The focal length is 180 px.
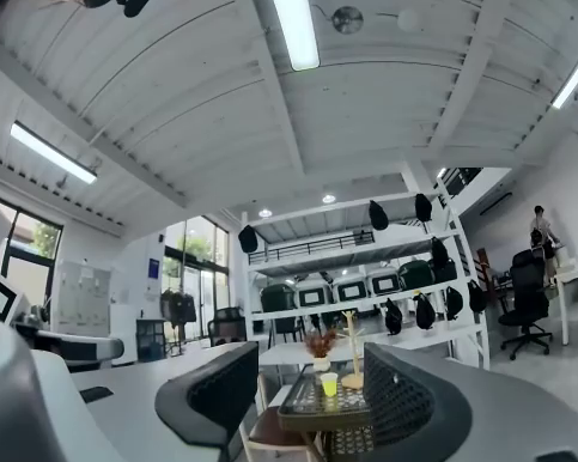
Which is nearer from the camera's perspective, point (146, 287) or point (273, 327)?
point (273, 327)

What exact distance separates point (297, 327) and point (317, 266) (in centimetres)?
138.5

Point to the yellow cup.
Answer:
(328, 384)

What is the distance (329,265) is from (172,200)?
241.6 centimetres

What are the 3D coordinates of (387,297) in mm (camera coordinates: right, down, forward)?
(715, 473, 1143)

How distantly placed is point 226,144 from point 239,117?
1.266ft

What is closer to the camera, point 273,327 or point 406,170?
point 273,327

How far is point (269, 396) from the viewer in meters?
1.464

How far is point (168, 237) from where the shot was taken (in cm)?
436.9

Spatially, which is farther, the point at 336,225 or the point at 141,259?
the point at 141,259

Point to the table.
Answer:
(300, 407)

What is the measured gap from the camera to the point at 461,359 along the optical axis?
3.461 ft

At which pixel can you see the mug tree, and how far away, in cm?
(353,381), 60.2 cm

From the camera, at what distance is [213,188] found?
2694 millimetres

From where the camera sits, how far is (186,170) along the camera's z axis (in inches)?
89.59

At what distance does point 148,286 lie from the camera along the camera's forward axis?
3.342 m

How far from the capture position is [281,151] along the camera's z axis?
2.216 m

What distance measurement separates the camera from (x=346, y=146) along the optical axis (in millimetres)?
2201

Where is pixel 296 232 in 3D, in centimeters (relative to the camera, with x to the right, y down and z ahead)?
(7.9, 1.8, 199.0)

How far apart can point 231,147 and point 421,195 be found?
81.50 inches
